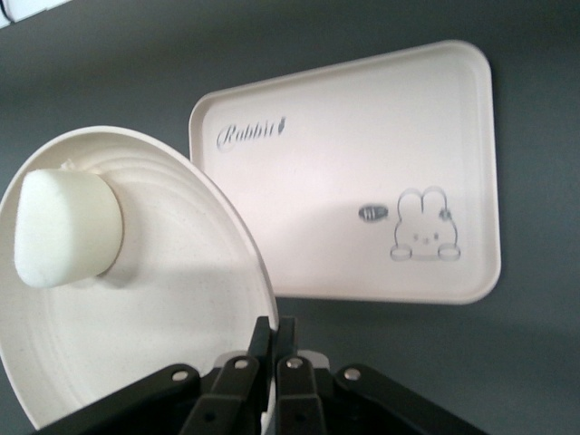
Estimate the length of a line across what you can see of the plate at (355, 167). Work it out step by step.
Actual size ≈ 22.3 cm
Edges: (338, 66), (350, 298)
Size in pixels = √((350 - 338)² + (298 - 66)²) = 232 px
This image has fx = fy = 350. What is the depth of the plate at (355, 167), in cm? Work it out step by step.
Depth = focal length · actual size / size in pixels = 350 · 22.3 / 232 = 33.6 cm
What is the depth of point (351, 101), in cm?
33.1
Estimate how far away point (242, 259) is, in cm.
16.5
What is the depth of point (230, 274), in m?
0.169
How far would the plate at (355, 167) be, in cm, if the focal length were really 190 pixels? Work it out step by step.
Depth = focal length · actual size / size in pixels = 190 · 22.3 / 232 = 18.3 cm
